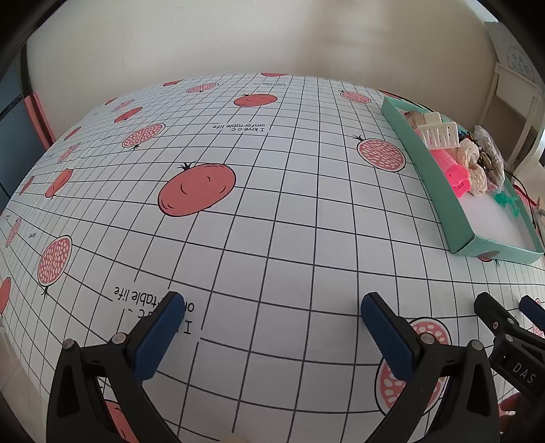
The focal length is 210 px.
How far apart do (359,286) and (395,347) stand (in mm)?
53

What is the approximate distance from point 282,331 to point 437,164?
0.20 metres

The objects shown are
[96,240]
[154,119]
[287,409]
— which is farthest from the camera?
[154,119]

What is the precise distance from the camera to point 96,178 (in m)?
0.18

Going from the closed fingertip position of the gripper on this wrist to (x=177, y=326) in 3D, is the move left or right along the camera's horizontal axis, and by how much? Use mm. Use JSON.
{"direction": "left", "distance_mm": 48}

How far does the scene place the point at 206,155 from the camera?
190mm

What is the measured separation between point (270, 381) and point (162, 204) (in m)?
0.15

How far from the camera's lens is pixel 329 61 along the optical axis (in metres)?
0.40

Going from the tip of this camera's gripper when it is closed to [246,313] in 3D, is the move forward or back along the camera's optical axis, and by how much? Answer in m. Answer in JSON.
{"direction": "back", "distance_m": 0.025}

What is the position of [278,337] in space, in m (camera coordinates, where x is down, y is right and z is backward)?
(0.053, 0.003, -0.098)

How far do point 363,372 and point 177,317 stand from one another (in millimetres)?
102

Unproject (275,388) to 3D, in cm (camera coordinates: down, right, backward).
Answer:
(7.6, 0.2, -8.2)

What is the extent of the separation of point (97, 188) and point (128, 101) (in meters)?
0.41

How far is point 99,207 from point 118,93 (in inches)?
29.44

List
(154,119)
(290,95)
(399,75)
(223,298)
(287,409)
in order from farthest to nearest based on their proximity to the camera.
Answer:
(399,75)
(290,95)
(154,119)
(223,298)
(287,409)

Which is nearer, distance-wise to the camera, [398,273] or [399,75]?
[398,273]

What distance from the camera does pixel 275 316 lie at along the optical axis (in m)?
0.10

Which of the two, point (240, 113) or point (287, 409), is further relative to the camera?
point (240, 113)

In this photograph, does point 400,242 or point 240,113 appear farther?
point 240,113

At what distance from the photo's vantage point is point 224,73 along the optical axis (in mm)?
462

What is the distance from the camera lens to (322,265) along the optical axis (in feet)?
0.40

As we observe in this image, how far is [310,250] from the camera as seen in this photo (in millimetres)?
129

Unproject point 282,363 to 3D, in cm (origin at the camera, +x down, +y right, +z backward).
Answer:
(6.5, 0.5, -9.0)

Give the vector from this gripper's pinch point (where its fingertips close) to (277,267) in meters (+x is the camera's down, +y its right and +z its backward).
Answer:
(-0.015, 0.003, 0.009)

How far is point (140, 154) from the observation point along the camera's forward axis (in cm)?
20.1

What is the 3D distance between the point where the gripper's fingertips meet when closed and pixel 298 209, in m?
0.06

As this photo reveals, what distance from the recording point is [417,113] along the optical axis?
23.8cm
